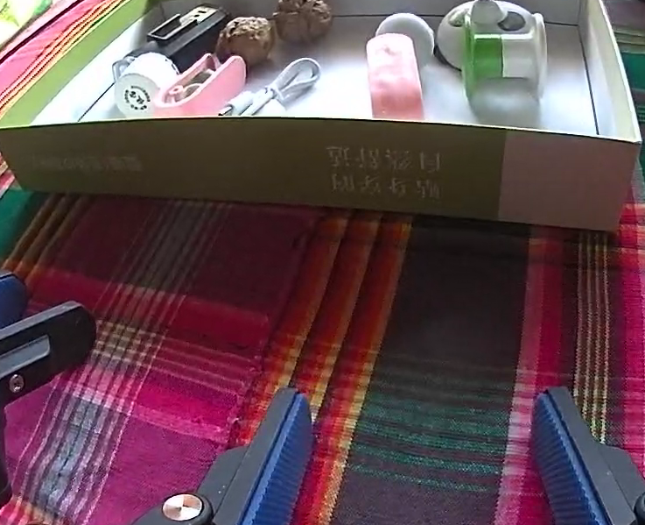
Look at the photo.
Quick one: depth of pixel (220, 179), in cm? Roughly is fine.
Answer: It's roughly 17 cm from the lens.
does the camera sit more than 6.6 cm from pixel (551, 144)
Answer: Yes.
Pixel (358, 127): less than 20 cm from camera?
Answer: Yes.
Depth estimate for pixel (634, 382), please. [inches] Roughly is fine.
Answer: I'd say 5 in.
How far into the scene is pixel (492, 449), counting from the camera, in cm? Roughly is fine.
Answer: About 12 cm from the camera.
